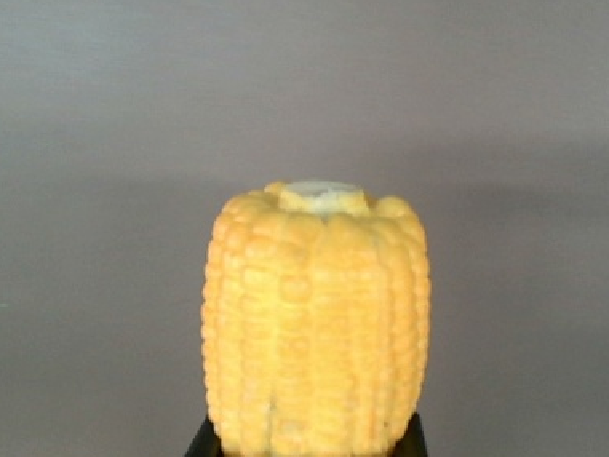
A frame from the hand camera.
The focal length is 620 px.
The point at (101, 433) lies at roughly 0.282 m from the camera.
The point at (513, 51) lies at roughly 0.227 m from the camera.
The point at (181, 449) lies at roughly 0.280 m from the camera.
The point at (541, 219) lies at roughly 0.240 m from the camera.
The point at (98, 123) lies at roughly 0.250 m from the camera.
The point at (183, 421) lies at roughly 0.277 m from the camera.
